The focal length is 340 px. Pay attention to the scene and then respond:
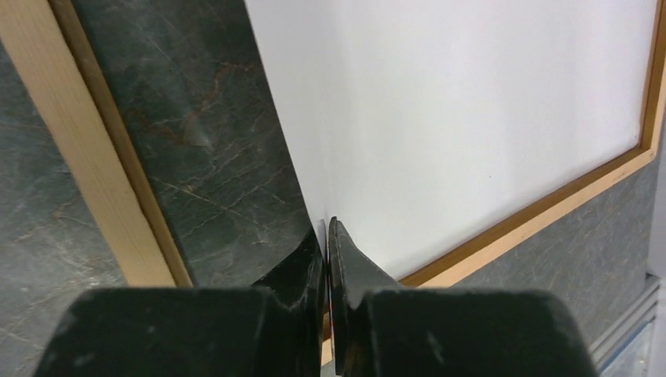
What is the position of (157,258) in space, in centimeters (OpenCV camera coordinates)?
(-7.5, 3.0, 14.6)

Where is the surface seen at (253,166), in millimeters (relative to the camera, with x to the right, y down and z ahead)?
(-37, -11, 160)

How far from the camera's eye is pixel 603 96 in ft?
0.931

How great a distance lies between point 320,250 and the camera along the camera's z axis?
0.107m

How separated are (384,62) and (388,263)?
0.119 meters

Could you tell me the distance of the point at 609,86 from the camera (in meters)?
0.283

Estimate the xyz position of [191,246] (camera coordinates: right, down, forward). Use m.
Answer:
(-0.064, 0.026, 0.155)

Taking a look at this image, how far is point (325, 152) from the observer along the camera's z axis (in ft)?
0.584

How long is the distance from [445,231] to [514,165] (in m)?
0.077

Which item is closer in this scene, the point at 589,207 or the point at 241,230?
the point at 241,230

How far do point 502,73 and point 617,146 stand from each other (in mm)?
187

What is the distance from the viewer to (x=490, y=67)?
0.216 m

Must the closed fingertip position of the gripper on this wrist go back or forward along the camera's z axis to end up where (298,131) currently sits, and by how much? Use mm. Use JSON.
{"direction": "forward", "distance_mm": 19}

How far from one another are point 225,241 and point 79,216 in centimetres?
5.8

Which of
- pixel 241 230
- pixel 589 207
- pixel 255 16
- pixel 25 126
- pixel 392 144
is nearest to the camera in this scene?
pixel 25 126

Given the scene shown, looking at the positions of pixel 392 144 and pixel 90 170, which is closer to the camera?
pixel 90 170

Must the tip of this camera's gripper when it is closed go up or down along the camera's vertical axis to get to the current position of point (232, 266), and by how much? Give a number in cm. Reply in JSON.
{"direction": "down", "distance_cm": 2.1}

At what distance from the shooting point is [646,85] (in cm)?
31.2

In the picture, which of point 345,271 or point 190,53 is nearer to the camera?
point 345,271

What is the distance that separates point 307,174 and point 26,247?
11.7 cm

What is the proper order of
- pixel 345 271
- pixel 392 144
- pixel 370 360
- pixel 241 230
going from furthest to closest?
1. pixel 392 144
2. pixel 241 230
3. pixel 345 271
4. pixel 370 360

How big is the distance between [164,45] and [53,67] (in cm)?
3.7

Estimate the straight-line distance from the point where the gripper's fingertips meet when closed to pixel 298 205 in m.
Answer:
0.032

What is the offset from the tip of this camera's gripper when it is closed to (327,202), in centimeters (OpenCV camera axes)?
(0.0, -1.0, 3.6)

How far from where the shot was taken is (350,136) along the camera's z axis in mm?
182

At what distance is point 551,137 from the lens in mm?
265

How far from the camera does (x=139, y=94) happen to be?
0.131 metres
